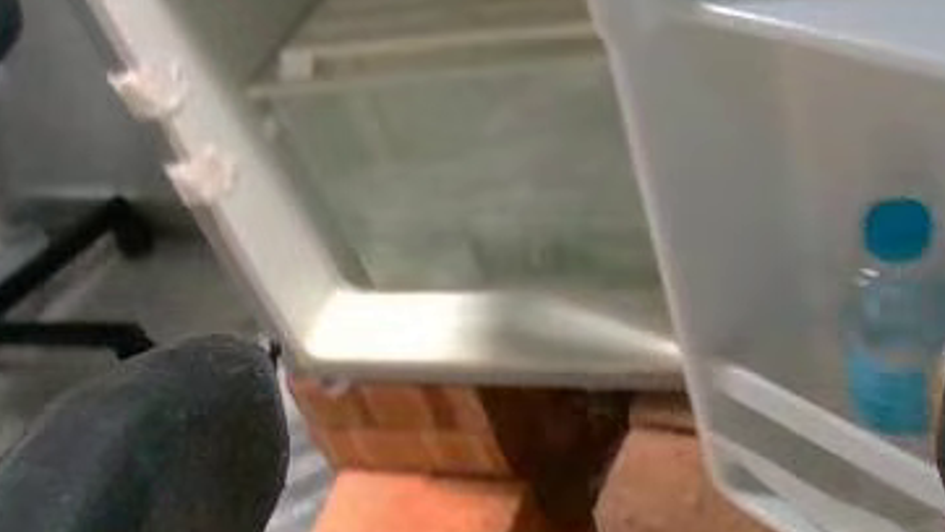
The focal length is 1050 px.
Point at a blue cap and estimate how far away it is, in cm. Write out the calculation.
Pixel: (896, 225)
Edge pixels: (862, 230), (930, 230)
Span in the image = 930 − 862 = 68 px
Physical span ≈ 3.3 cm
Depth = focal length × physical span / span in the image = 1050 × 3.3 / 68 = 51.0 cm
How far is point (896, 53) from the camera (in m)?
0.383
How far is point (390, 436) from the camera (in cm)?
102.0
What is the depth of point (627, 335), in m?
0.856
